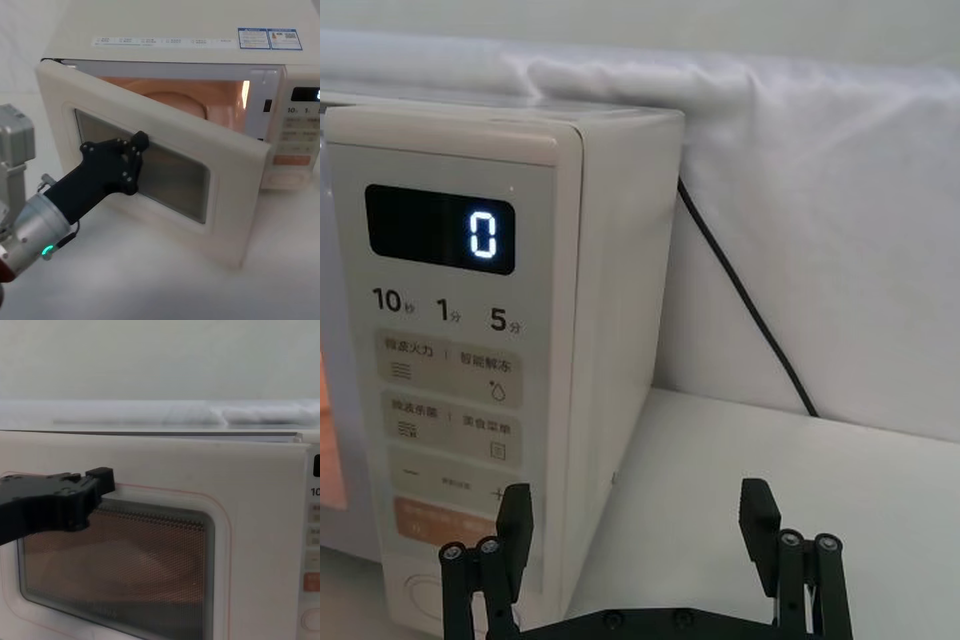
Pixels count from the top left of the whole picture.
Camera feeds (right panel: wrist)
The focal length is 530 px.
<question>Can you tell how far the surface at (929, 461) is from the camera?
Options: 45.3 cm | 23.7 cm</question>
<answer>45.3 cm</answer>
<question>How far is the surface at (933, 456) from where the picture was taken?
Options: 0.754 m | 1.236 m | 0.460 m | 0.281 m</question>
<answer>0.460 m</answer>
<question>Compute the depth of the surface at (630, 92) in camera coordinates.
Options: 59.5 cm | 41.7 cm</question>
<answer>41.7 cm</answer>
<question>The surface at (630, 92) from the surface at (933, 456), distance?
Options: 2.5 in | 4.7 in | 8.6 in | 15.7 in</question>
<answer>15.7 in</answer>
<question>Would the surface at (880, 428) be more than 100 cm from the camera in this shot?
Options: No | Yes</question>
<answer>No</answer>
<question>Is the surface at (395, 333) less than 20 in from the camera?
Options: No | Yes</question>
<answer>Yes</answer>
